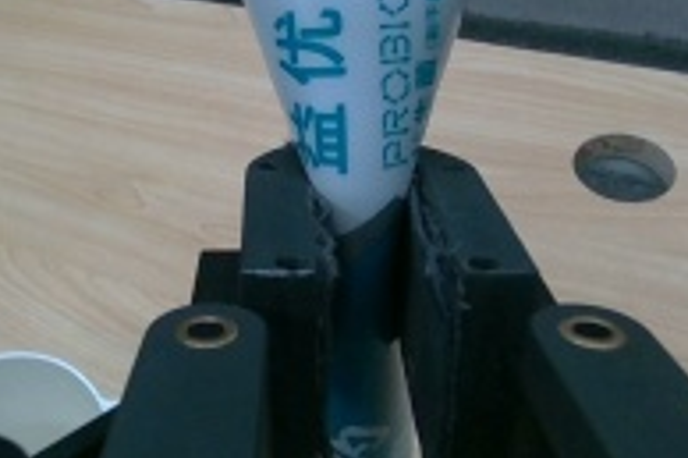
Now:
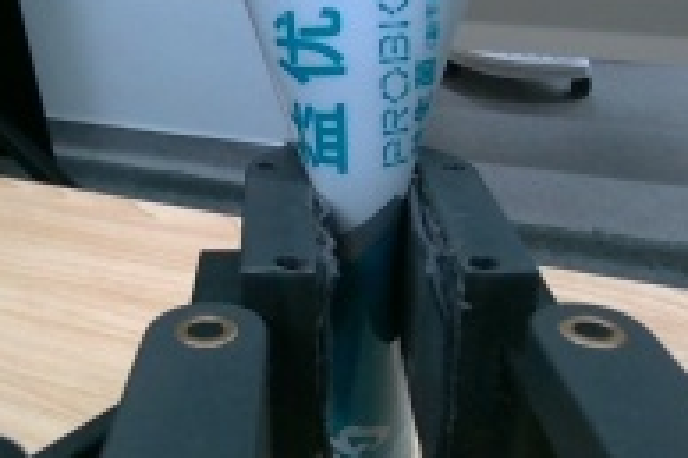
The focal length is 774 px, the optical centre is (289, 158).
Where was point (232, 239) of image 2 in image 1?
[226, 29]
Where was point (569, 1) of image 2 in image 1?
out of view
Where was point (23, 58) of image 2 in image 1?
out of view
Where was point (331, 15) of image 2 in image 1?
moved
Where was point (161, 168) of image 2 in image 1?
out of view
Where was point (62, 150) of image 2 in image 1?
out of view
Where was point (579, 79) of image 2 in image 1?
out of view
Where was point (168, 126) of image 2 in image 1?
out of view
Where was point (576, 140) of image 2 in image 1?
out of view
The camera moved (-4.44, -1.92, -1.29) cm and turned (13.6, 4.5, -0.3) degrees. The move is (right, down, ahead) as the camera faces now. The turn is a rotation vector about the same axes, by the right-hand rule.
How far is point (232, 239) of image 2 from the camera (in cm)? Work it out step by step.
Match in image 1: (226, 29)
Lens distortion: small
Corrected for the turn = (226, 29) rotated by (-13.6, -4.5, 0.3) degrees = (165, 213)
Disparity in x = 165 − 232 = -67 px
Pixels from centre = 165 − 289 = -124 px
Depth = (focal length × move right − pixels from centre × move ahead) ÷ disparity = (774 × (-4.44) − (-124) × (-1.29)) ÷ (-67) = (-3436.56 − 159.96) ÷ (-67) = -3596.52 ÷ (-67) = 53.7 cm
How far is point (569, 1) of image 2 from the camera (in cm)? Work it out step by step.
Match in image 1: out of view, so can't triangulate
Depth ≈ 134.3 cm
